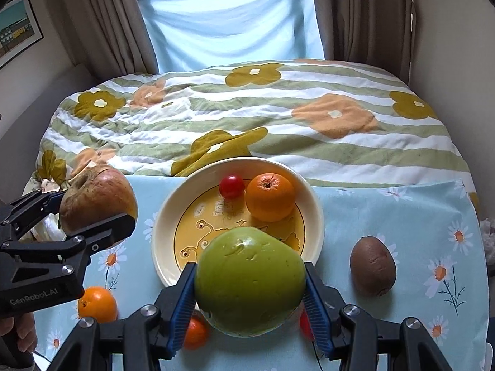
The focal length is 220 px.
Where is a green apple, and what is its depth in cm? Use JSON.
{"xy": [250, 277], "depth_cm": 8.9}
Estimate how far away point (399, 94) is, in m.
0.678
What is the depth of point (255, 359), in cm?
18.8
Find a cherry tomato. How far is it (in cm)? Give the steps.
Position in the image: (232, 186)
Endpoints: (219, 191), (243, 183)
Span in the image = √((243 − 219)² + (191 − 183)²) = 25 px
Physical span ≈ 3.3 cm
Depth = focal length × physical span / span in the image = 220 × 3.3 / 25 = 29.0 cm
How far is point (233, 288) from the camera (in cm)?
8.8
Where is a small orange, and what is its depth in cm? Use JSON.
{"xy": [96, 303], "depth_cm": 20.3}
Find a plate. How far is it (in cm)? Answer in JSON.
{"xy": [194, 214], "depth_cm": 29.0}
